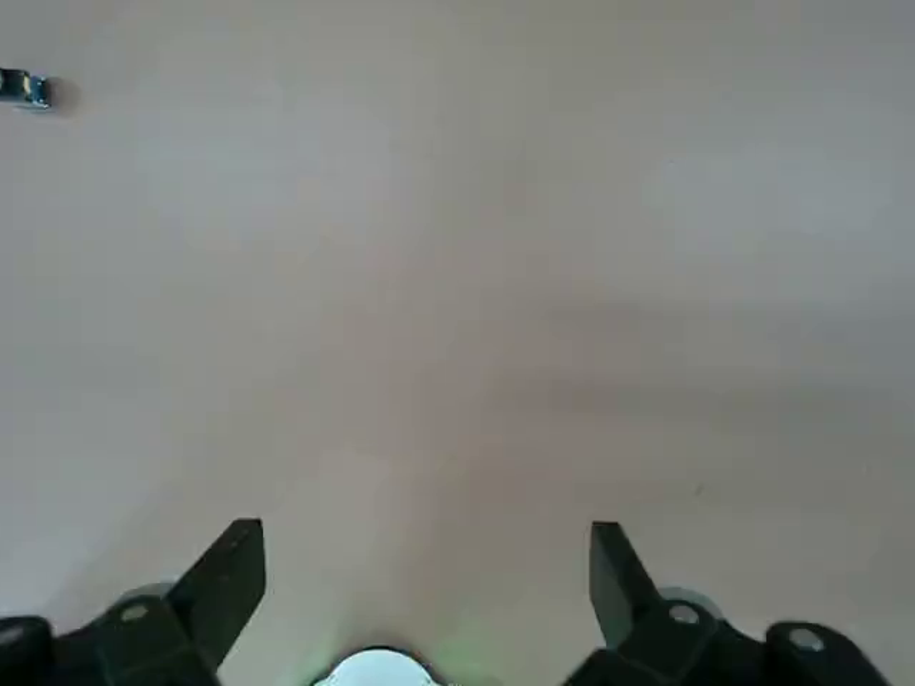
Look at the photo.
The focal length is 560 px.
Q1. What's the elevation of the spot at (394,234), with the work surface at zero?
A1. 0.0 inches

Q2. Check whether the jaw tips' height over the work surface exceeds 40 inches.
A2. Nope

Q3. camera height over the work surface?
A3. 24.7 inches

